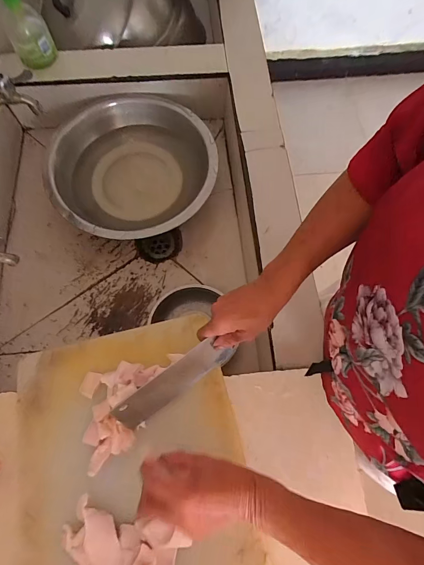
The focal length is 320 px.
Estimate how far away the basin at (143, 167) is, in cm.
76.2
